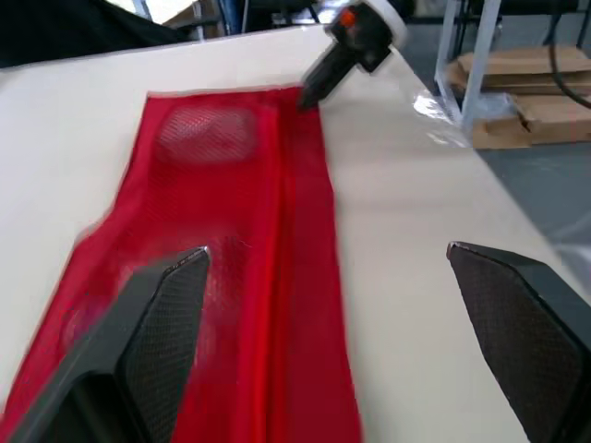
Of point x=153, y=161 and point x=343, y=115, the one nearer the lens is point x=153, y=161.
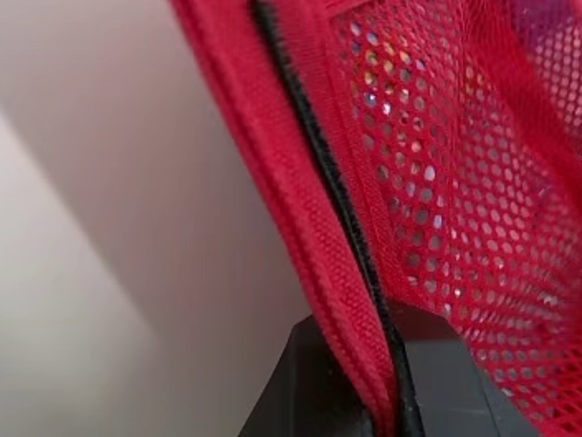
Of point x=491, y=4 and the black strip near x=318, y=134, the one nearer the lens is the black strip near x=318, y=134.
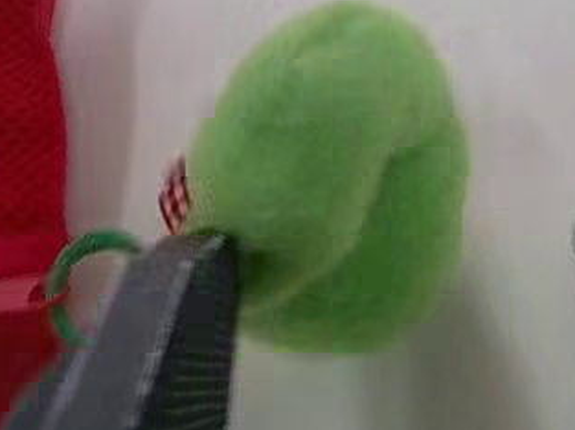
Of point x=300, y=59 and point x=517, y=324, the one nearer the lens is point x=300, y=59.
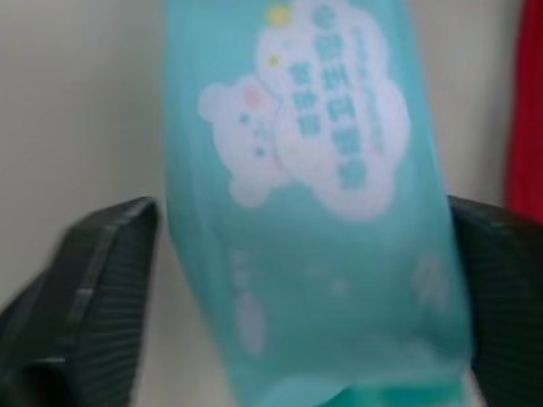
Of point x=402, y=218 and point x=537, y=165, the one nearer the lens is point x=402, y=218.
